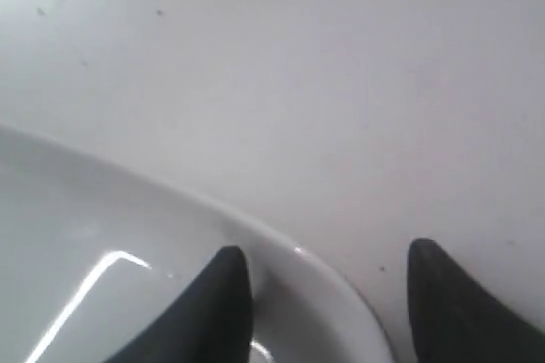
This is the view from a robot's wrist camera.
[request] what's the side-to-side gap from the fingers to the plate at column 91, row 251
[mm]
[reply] 64 to the left
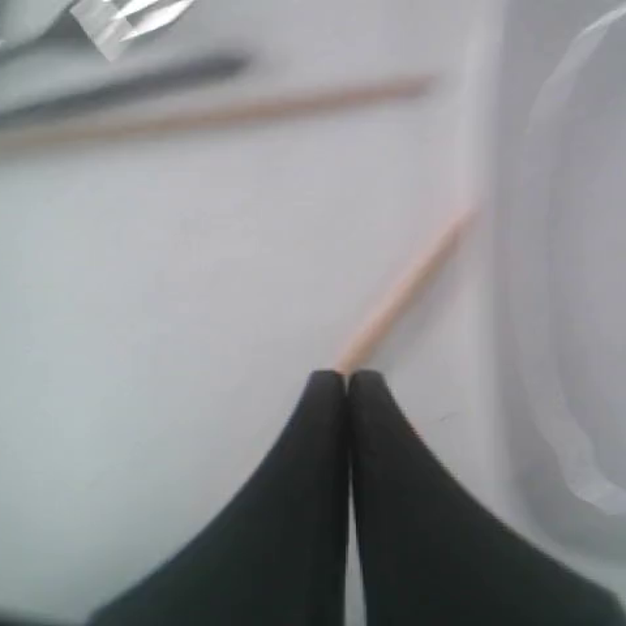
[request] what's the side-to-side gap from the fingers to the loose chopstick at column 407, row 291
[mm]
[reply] 31 to the right
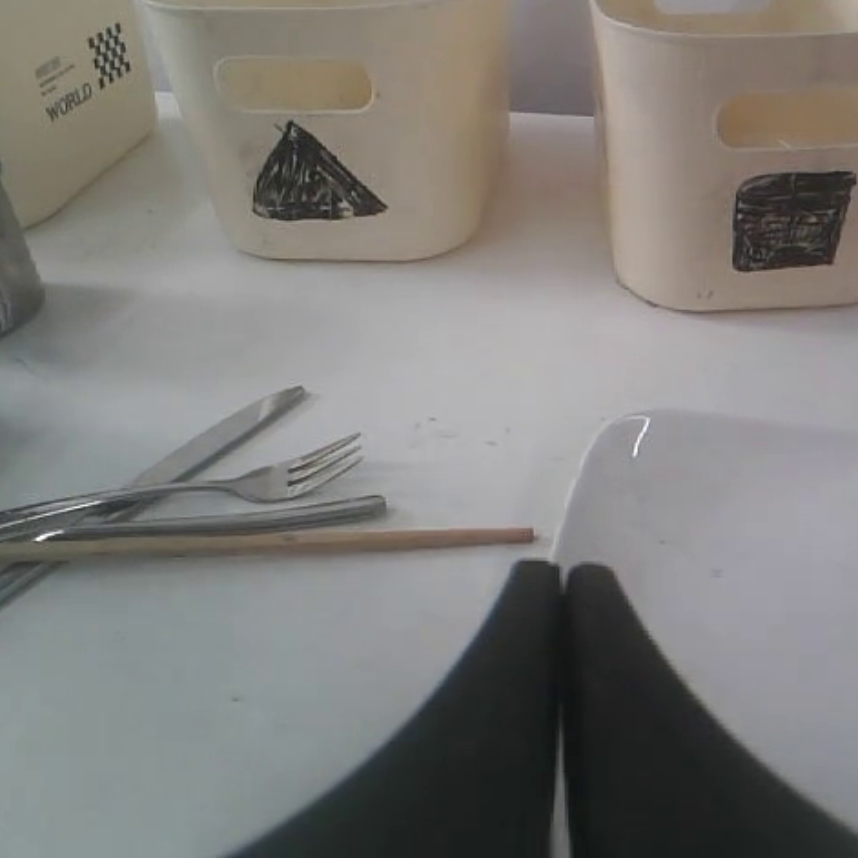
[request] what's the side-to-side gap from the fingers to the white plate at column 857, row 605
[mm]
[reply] 110 to the right
